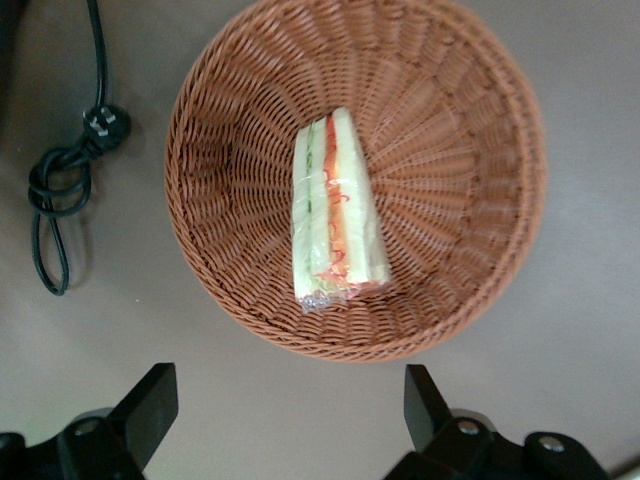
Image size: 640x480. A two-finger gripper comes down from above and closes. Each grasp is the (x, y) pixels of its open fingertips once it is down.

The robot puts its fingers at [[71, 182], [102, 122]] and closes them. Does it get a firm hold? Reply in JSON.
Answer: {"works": false, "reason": "too_narrow"}

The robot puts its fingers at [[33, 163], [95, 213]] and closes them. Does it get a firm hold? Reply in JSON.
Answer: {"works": true}

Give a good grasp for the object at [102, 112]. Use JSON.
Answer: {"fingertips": [[60, 123], [110, 183]]}

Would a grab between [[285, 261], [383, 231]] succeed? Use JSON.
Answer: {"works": true}

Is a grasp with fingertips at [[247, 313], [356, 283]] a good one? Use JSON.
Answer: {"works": false, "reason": "finger_hits_object"}

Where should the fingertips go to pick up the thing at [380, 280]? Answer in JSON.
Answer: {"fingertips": [[275, 253], [388, 215]]}

